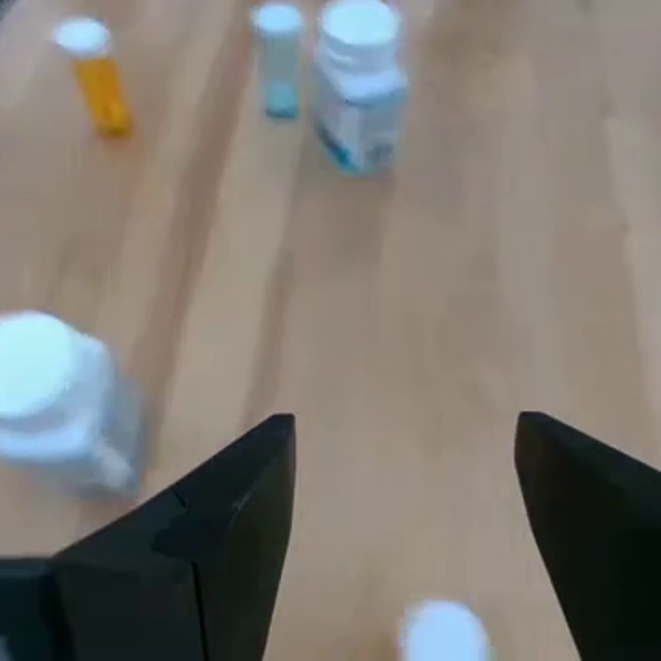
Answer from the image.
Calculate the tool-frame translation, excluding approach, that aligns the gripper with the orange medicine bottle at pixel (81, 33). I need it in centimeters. left 15.2 / up 9.4
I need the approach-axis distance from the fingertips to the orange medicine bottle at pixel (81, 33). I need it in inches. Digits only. 9.9
